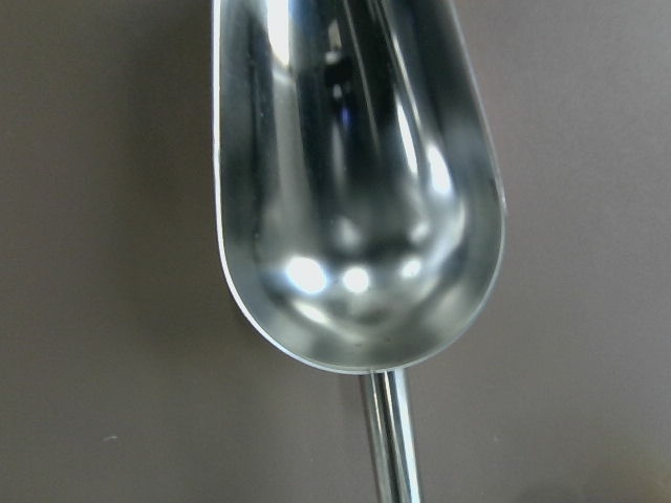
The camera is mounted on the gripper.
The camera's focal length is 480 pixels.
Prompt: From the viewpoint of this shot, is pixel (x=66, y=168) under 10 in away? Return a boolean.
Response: true

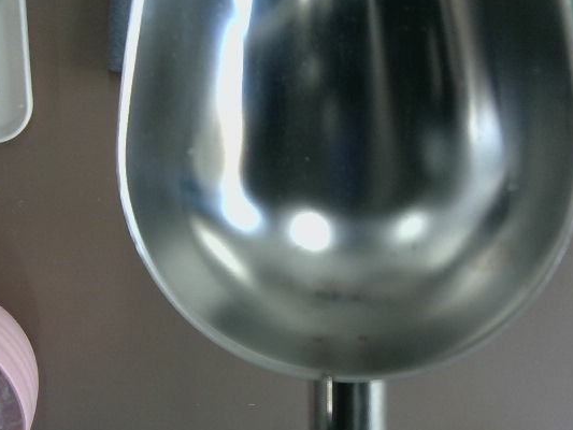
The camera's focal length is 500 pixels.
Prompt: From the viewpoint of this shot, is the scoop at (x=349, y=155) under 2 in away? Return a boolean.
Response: false

